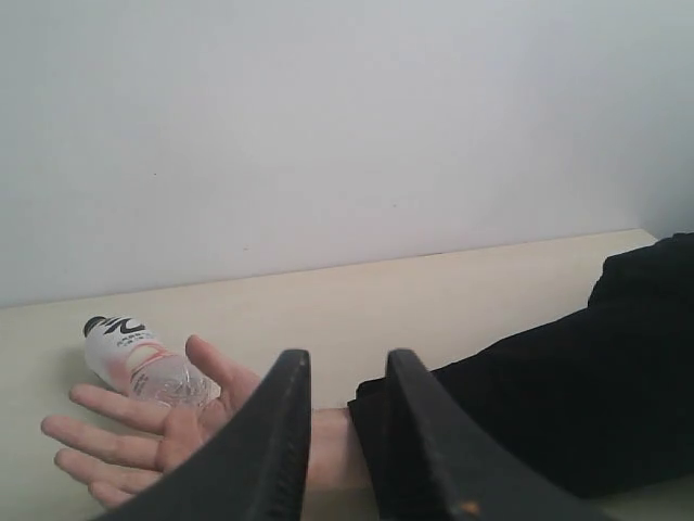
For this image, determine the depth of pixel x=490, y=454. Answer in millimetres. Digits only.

77

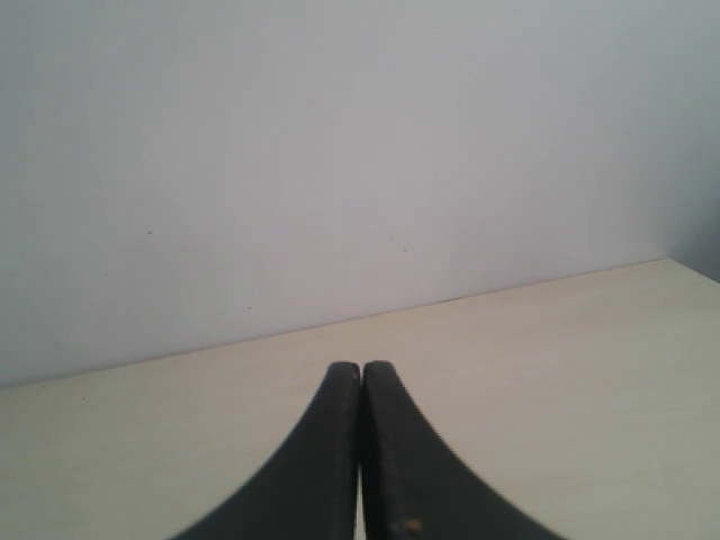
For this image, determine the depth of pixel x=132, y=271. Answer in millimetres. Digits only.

667

